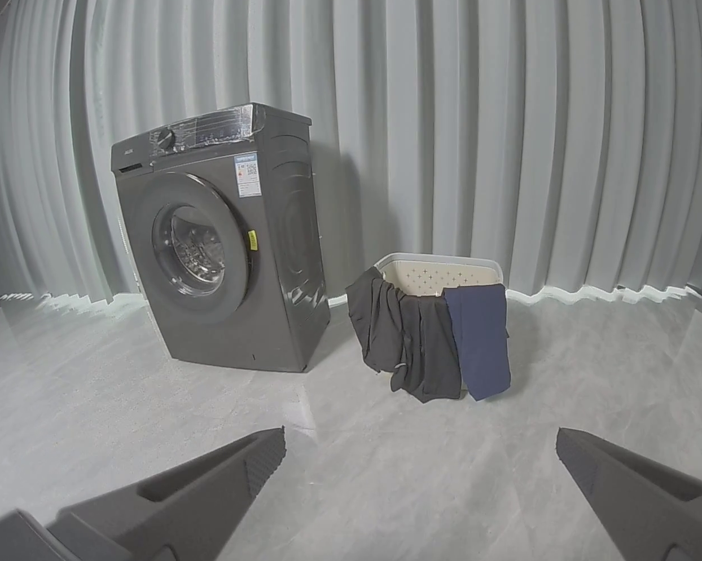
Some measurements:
Of pixel (365, 219) and pixel (539, 530), the more remote from the camera is pixel (365, 219).
Pixel (489, 189) lies at roughly 115.1 cm from the camera.
Pixel (615, 147) lies at roughly 93.2 cm from the camera.
Pixel (521, 77) lies at roughly 93.0 cm from the camera.
The depth of pixel (641, 144) is 84.4 cm.
The z-distance from the camera to pixel (253, 98) is 120.2 cm.
